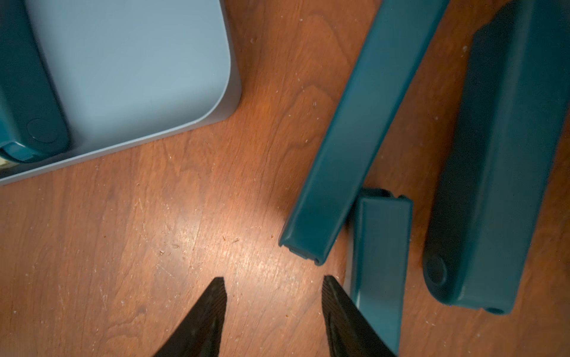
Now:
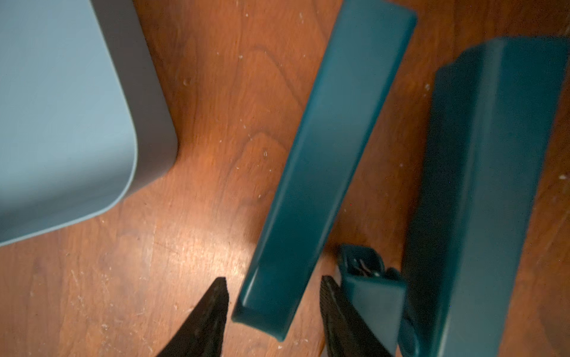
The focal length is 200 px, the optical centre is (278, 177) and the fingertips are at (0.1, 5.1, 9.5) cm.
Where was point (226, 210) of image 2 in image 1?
[276, 153]
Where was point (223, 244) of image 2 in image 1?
[270, 183]
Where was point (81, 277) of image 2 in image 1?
[146, 205]
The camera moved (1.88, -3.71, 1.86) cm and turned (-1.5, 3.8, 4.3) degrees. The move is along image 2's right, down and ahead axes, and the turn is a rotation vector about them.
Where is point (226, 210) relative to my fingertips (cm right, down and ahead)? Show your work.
Same point in image 1: (276, 153)
Lens distortion: small
Corrected for the turn = (276, 153) rotated by (1.5, -3.8, -4.3) degrees = (261, 148)
Parallax in y = 148 - 210 = -62 px
Pixels from centre = 148 - 177 = -29 px
Depth = (focal length * move down - pixels from centre * move ahead) / parallax = (200 * (-3.71) - (-29) * 1.86) / (-62) = (-742 - (-53.94)) / (-62) = -688.06 / (-62) = 11.1 cm
Right of the camera = (x - centre x) * depth / focal length = (226 - 278) * 11.1 / 200 = -2.9 cm
Down from the camera = (y - centre y) * depth / focal length = (210 - 177) * 11.1 / 200 = 1.8 cm
Offset = (right, down, depth) - fingertips = (-2.9, 1.8, 11.1) - (0.1, 5.1, 9.5) = (-3.0, -3.3, 1.6) cm
Between the fingers? no
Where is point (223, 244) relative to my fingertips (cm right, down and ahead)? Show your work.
Same point in image 1: (270, 183)
Lens distortion: small
Corrected for the turn = (270, 183) rotated by (1.5, -3.8, -4.3) degrees = (257, 179)
Parallax in y = 179 - 244 = -65 px
Pixels from centre = 179 - 177 = 2 px
Depth = (focal length * move down - pixels from centre * move ahead) / parallax = (200 * (-3.71) - 2 * 1.86) / (-65) = (-742 - 3.72) / (-65) = -745.72 / (-65) = 11.5 cm
Right of the camera ≈ -3.2 cm
Down from the camera ≈ 3.6 cm
Offset = (right, down, depth) - fingertips = (-3.2, 3.6, 11.5) - (0.1, 5.1, 9.5) = (-3.3, -1.5, 2.0) cm
Between the fingers? no
